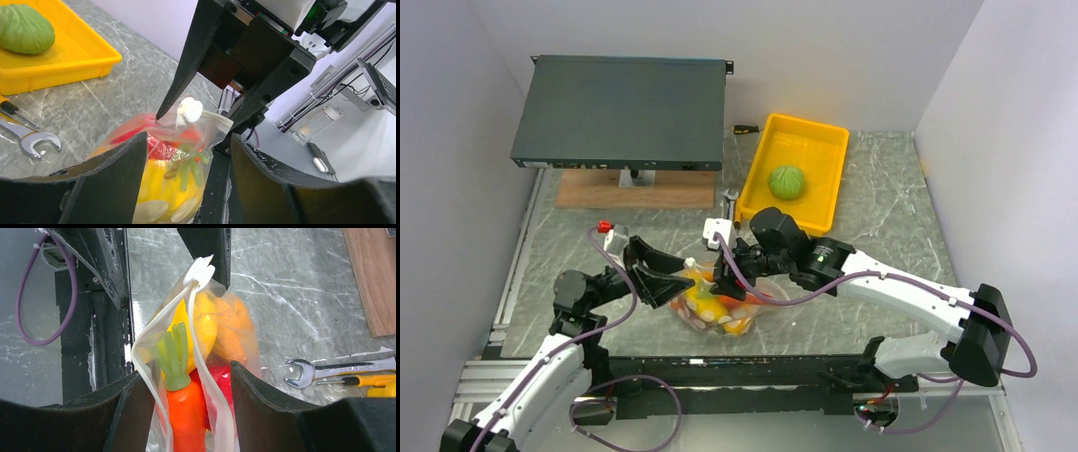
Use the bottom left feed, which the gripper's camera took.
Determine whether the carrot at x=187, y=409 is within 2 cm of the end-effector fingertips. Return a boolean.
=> False
